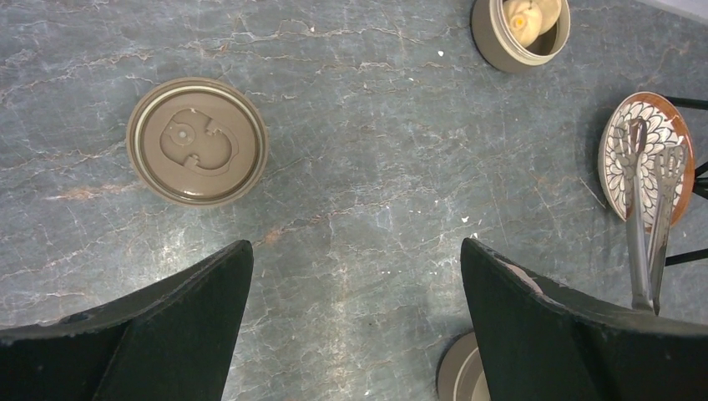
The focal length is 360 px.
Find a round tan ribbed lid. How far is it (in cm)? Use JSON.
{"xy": [198, 131], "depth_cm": 33.0}
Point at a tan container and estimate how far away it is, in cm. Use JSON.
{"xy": [505, 54], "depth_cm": 42.5}
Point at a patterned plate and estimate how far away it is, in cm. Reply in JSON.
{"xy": [644, 104], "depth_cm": 53.3}
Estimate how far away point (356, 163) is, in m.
0.392
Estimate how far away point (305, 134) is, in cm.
37.3
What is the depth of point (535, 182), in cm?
48.5
